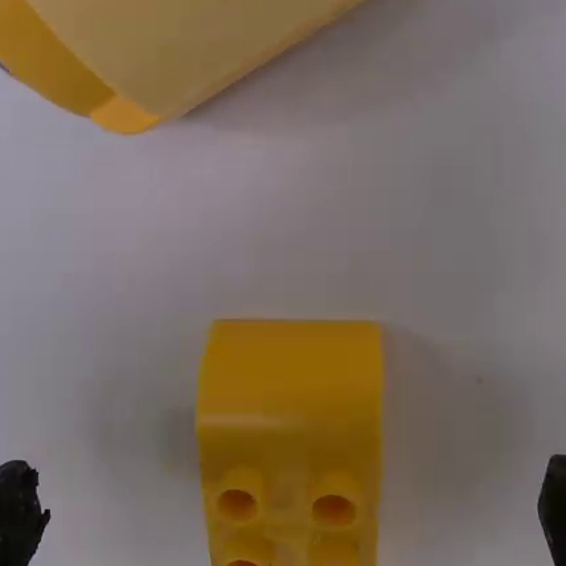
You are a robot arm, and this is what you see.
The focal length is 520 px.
How far must the end effector travel sideways and vertically to aim directly at the block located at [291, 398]? [cm] Answer: Move 0.0 cm right and 2.2 cm up to align with the block.
